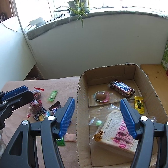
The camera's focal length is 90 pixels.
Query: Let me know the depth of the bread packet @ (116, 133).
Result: about 0.150 metres
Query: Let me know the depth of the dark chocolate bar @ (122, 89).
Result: about 0.244 metres
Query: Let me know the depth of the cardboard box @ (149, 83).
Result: about 0.203 metres
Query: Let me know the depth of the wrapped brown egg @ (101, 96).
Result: about 0.247 metres
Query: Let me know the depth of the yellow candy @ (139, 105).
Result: about 0.216 metres
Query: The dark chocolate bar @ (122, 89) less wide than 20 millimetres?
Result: no
